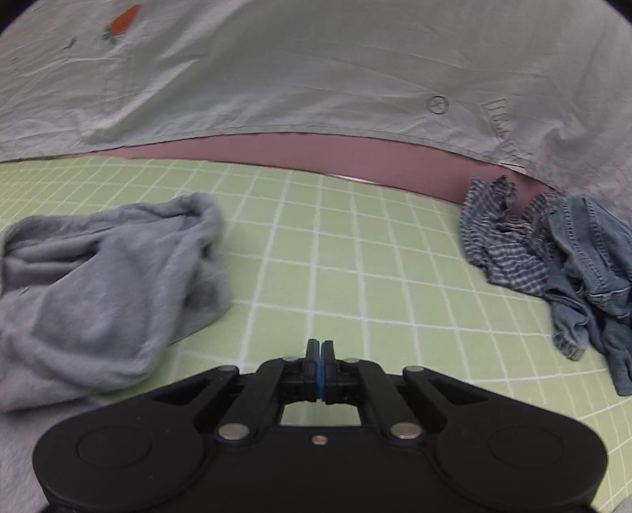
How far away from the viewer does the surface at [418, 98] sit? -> about 31.5 cm
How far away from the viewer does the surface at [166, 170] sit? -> about 31.2 cm
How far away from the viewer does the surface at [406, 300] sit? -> about 22.6 cm
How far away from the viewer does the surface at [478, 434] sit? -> about 5.0 cm
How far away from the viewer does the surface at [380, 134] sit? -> about 34.6 cm
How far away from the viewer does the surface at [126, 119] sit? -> about 30.0 cm
